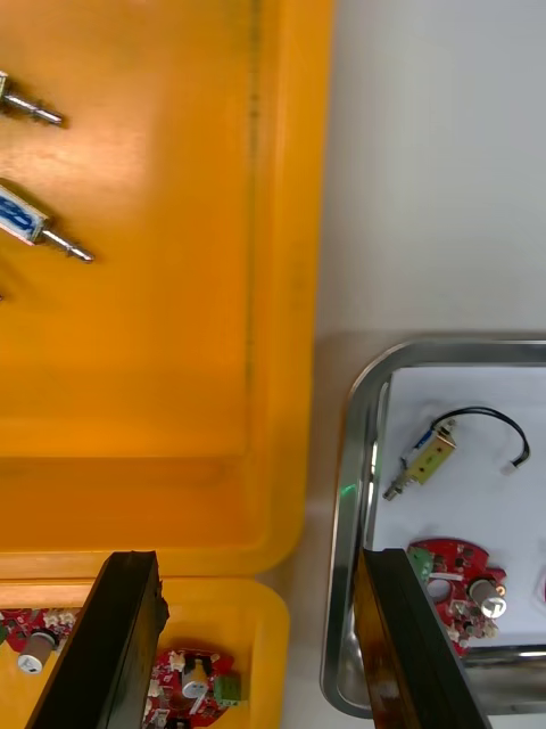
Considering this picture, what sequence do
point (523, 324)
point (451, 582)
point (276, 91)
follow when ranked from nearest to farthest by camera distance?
point (276, 91), point (523, 324), point (451, 582)

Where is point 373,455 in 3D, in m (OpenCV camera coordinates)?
(0.063, 0.057, 0.253)

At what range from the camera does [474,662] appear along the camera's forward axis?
30.6cm

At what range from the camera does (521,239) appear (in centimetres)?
22.4

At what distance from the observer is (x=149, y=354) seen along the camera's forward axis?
22.9cm

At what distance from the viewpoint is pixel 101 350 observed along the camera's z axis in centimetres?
22.7

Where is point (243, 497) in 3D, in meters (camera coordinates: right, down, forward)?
(-0.009, 0.071, 0.220)

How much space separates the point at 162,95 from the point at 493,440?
0.249 metres

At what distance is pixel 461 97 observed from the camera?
20.2cm

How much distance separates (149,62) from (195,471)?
0.194 m

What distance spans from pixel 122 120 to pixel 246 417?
0.154 m

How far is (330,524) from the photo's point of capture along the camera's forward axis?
0.892ft

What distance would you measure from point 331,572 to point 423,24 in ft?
0.893

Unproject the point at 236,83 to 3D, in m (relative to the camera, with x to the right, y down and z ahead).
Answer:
(-0.011, -0.117, 0.193)

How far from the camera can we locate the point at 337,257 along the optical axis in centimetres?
22.2

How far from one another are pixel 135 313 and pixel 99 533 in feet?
0.337

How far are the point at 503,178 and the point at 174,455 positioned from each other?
220 millimetres

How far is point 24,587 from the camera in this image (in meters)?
0.190

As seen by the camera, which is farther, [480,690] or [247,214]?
[480,690]

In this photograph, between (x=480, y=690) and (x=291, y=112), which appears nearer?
(x=291, y=112)

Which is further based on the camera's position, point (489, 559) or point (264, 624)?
point (489, 559)

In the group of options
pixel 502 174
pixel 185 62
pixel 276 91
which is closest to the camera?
pixel 276 91

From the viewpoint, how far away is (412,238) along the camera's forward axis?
0.221m
